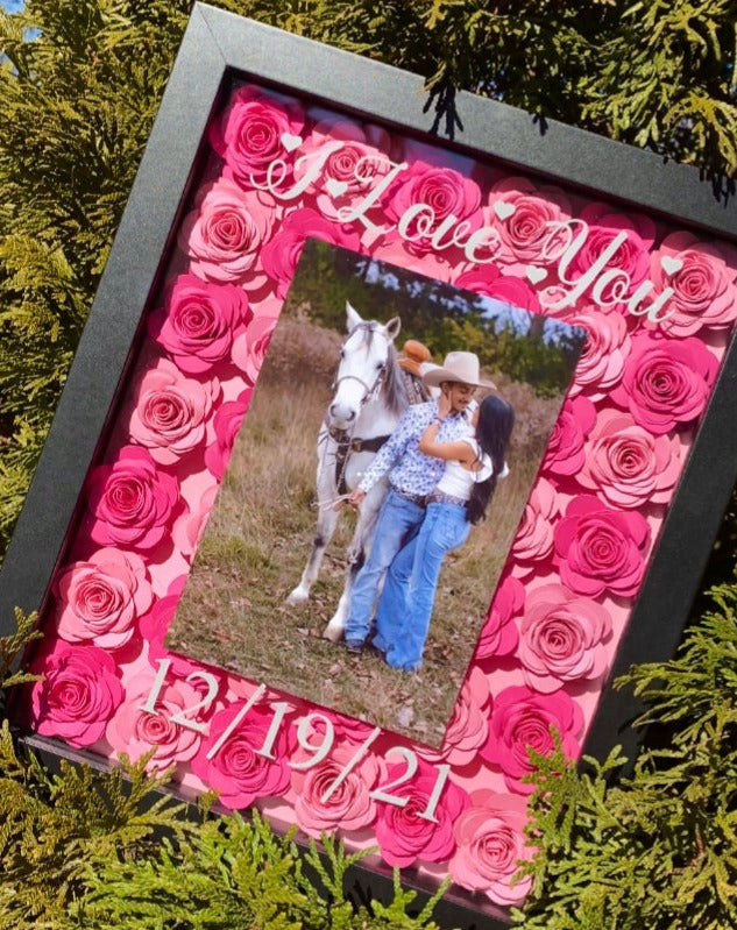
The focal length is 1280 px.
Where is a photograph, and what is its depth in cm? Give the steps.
Location: (376, 490)
Edges: (303, 696), (450, 284)
Size in the image = √((450 - 303)² + (696 - 284)²) = 437 px
Actual size ≈ 15.2 cm
Depth = focal length · actual size / size in the image = 1280 · 15.2 / 437 = 44.5 cm
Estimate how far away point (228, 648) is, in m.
0.446
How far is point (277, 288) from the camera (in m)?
0.446
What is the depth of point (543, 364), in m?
0.442
